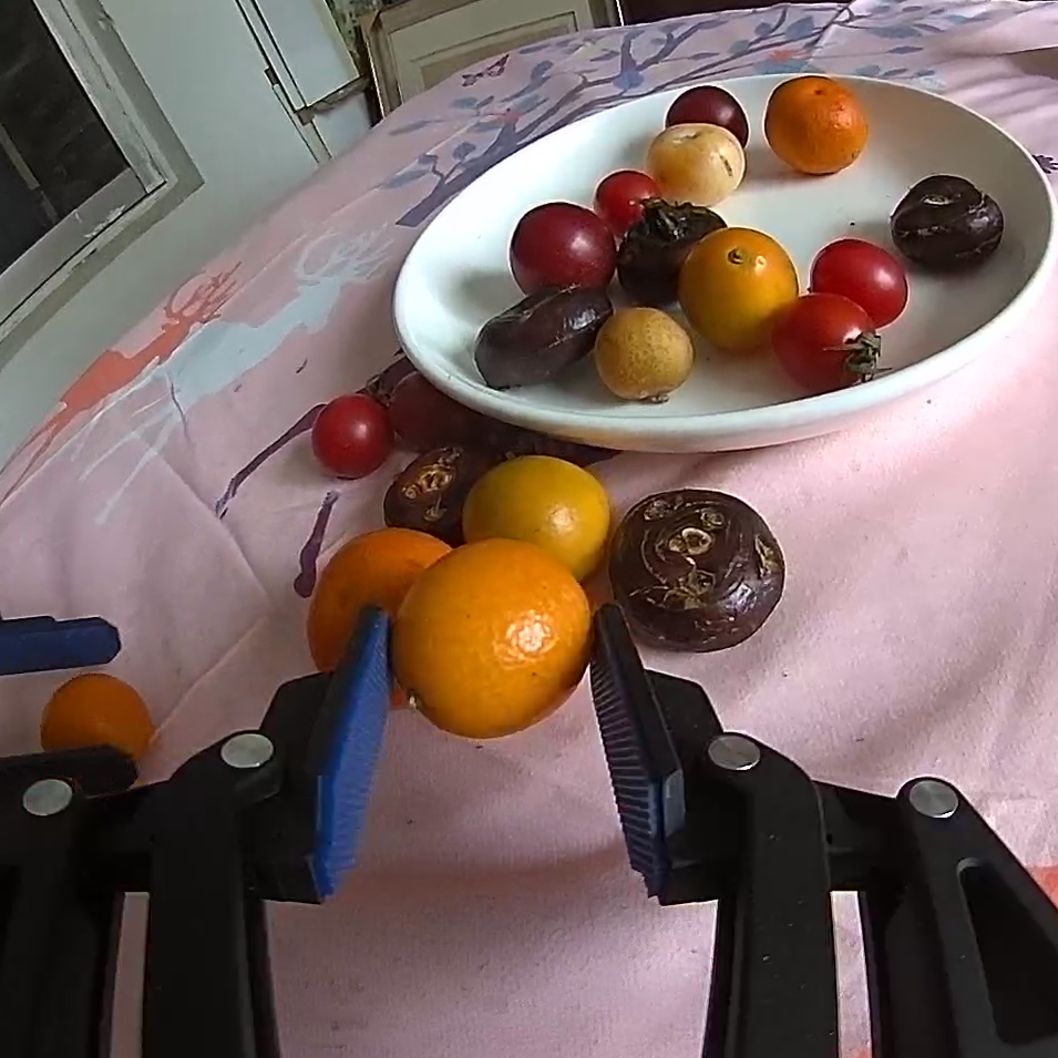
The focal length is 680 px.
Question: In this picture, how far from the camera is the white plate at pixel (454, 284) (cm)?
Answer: roughly 27.9 cm

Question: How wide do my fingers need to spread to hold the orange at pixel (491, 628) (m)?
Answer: roughly 0.035 m

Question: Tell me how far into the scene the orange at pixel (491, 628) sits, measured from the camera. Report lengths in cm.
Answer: roughly 10.7 cm

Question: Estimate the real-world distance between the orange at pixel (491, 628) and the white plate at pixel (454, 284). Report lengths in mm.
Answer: roughly 199 mm

